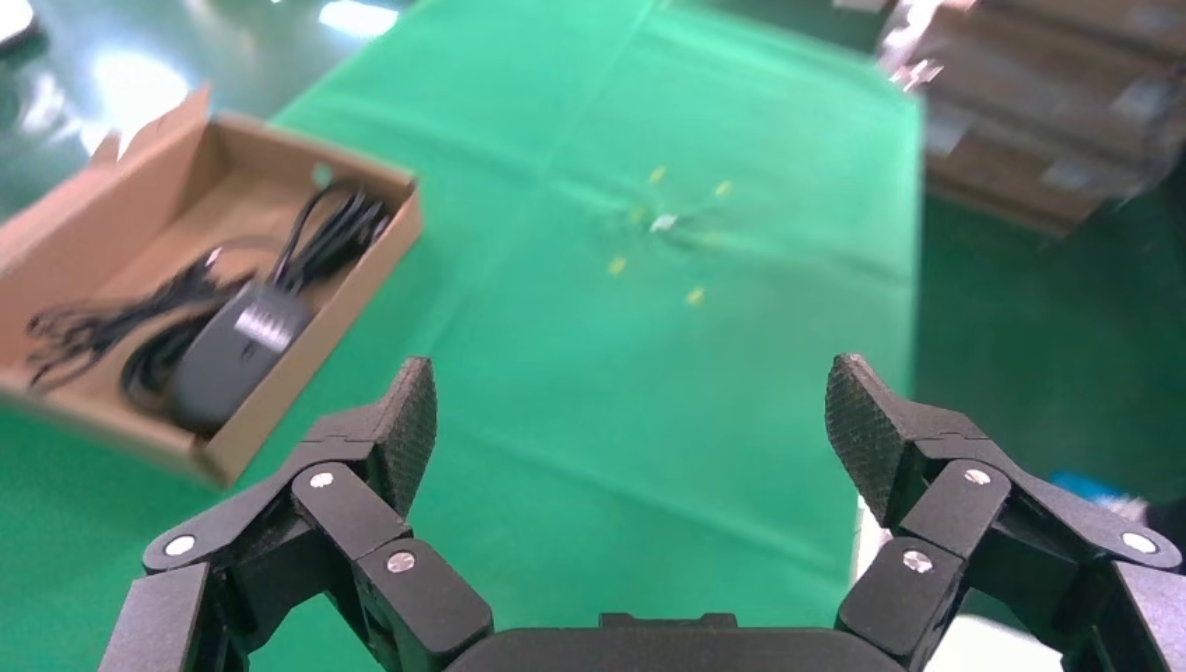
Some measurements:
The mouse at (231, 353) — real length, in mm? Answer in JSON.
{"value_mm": 95}
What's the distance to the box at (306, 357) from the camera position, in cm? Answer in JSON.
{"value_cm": 38.6}
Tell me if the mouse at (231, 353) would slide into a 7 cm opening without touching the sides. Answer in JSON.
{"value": true}
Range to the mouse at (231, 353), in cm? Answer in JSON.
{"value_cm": 35.4}
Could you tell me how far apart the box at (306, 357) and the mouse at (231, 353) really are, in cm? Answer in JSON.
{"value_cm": 4.4}
